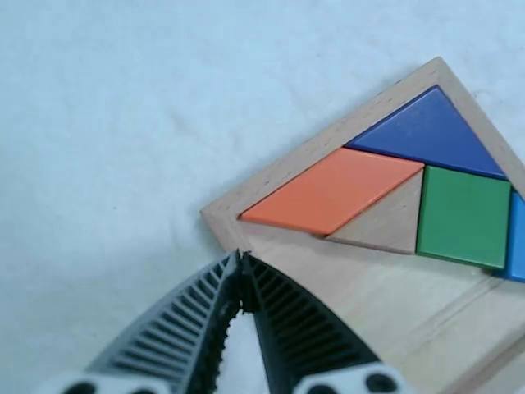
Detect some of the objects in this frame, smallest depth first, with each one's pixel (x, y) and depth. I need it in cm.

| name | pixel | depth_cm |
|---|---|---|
| light blue block | [514, 270] | 13.9 |
| wooden puzzle tray | [393, 215] | 14.2 |
| orange parallelogram block | [336, 189] | 14.2 |
| green square block | [463, 217] | 14.2 |
| blue triangle block | [429, 129] | 14.9 |

